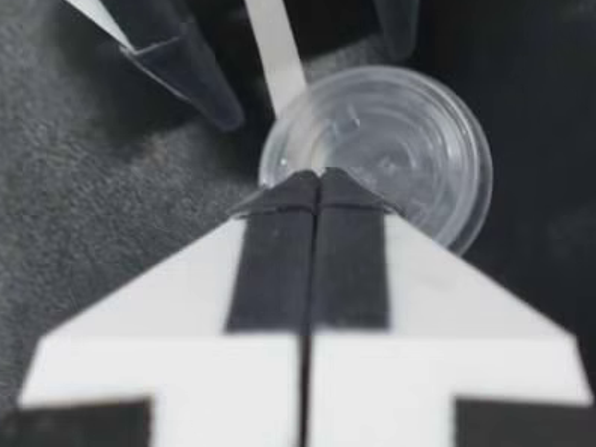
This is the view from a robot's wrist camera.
How far does the spot at column 112, row 270 lie from the point of view of this shot? A rough figure will do.
The z-distance from the camera to the spot at column 112, row 270 is 9 inches.
From the spot at column 361, row 39, how far is the spot at column 20, row 33? A rough figure will do.
The 3D distance between the spot at column 361, row 39 and the spot at column 20, row 33 comes to 4 inches.
How far is the spot at column 66, row 221 to the spot at column 566, row 36? A rough figure will do.
Measured point to point, the spot at column 66, row 221 and the spot at column 566, row 36 are 5 inches apart.
How far back from the lens is the spot at column 66, row 221? A rough figure will do.
From the lens, the spot at column 66, row 221 is about 10 inches away.
